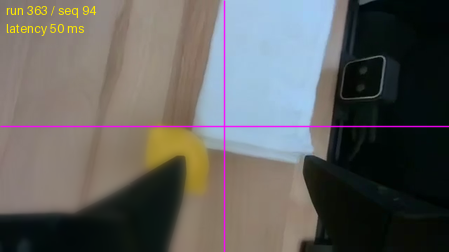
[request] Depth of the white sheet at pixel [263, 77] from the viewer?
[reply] Approximately 21.5 centimetres
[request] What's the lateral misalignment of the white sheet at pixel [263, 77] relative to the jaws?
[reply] 2.5 centimetres to the right
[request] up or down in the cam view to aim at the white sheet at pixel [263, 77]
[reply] Up
